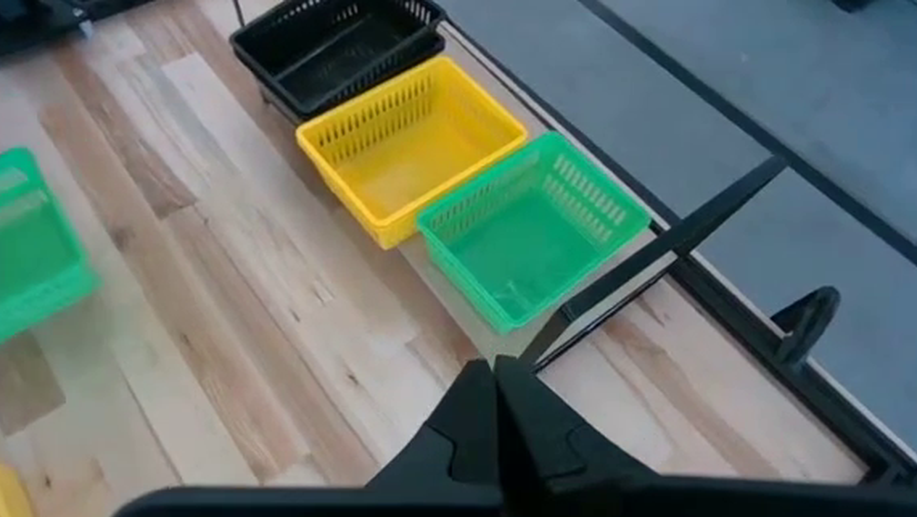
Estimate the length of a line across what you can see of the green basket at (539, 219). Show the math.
Real size ≈ 12.3 cm
Edge pixels: (484, 172), (578, 280)
Size in the image = √((578 - 484)² + (280 - 172)²) = 143 px
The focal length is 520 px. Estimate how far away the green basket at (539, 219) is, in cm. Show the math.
Distance = focal length × real size / size in the image = 520 × 12.3 / 143 = 44.7 cm
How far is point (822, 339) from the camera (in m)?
1.450
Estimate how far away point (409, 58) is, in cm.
47.0
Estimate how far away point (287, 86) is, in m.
0.499
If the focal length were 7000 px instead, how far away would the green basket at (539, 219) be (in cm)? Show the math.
Distance = focal length × real size / size in the image = 7000 × 12.3 / 143 = 602.1 cm
